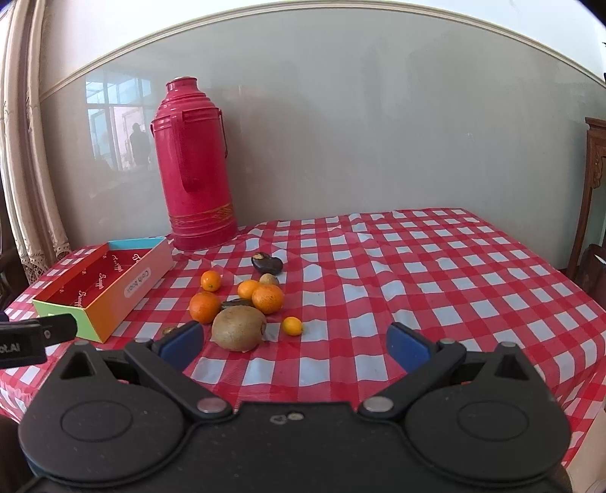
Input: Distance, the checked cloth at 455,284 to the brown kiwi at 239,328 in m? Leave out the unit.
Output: 0.295
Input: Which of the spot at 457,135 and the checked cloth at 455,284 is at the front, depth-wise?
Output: checked cloth at 455,284
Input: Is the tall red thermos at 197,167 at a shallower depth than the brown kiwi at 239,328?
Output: no
